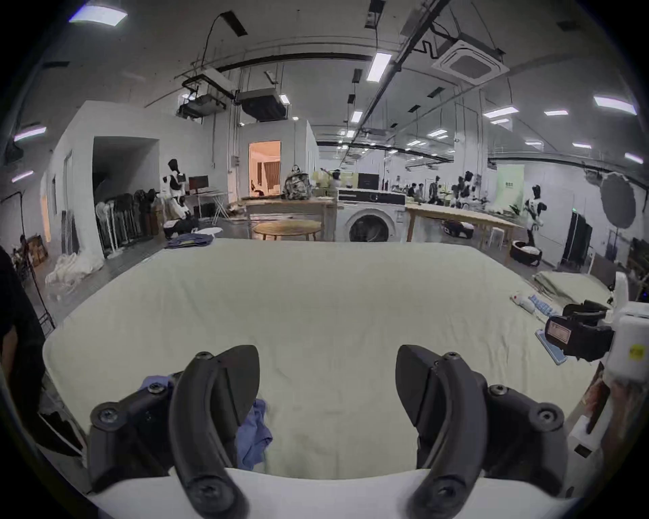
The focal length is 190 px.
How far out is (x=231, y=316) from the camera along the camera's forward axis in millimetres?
465

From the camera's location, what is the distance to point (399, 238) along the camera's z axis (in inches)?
64.68

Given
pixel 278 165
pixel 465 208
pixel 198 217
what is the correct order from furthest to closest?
pixel 278 165 > pixel 198 217 > pixel 465 208

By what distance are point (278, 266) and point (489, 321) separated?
31.03 inches

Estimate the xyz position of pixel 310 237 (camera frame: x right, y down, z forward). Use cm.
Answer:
(-14.3, -22.6, 189.8)

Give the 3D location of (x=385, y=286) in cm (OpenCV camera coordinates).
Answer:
(20.9, 9.1, 64.3)

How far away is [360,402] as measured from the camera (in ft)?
0.90

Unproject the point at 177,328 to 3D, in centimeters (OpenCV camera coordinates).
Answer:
(-38.3, 17.8, 38.6)

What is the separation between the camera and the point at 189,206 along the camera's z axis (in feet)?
14.79

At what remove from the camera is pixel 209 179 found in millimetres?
5163

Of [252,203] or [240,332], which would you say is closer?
[240,332]

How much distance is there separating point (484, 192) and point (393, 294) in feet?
23.87

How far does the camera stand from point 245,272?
70.1 centimetres

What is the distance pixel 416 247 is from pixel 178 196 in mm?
4007

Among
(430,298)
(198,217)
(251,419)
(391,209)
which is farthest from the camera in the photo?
(198,217)

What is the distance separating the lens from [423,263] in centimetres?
84.2

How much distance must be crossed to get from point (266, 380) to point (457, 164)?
25.504 ft

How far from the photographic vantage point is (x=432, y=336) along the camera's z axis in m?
0.41

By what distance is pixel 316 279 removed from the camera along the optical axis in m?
0.68

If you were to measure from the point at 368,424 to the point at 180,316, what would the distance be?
0.53m

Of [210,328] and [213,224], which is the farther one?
[213,224]

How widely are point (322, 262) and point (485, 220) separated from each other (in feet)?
6.13

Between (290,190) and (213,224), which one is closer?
(290,190)
